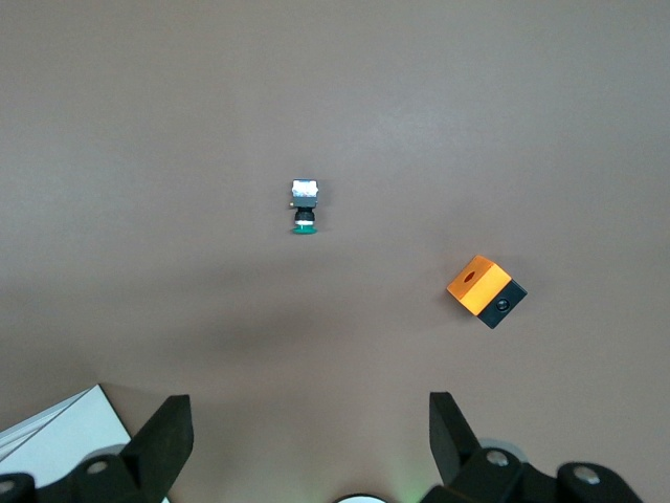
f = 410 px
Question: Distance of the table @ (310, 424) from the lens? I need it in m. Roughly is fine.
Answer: approximately 0.67 m

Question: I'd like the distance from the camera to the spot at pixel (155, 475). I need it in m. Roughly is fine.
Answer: approximately 0.12 m

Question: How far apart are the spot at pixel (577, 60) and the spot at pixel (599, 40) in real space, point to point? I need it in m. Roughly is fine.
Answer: approximately 0.04 m

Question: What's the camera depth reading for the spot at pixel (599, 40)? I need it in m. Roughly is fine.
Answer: approximately 0.56 m

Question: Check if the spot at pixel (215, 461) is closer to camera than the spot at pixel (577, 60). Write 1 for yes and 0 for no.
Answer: 0

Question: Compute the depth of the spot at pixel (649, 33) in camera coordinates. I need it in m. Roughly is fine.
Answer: approximately 0.56 m

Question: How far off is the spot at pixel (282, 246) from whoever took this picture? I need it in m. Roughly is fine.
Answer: approximately 0.62 m

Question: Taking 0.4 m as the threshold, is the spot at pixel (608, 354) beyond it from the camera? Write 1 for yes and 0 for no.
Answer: 1

